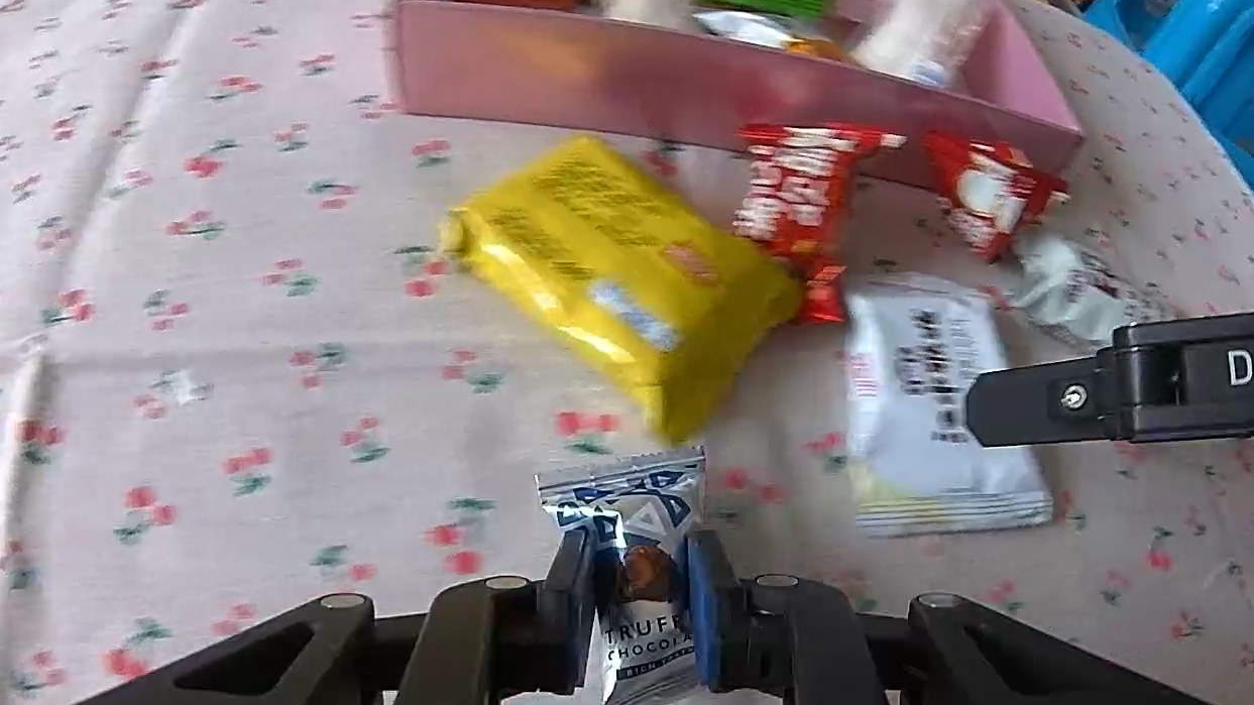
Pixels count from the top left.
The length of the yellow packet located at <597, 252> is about 3.2 inches.
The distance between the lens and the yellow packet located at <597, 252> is 7.4 inches.
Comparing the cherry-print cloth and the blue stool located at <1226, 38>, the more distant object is the blue stool.
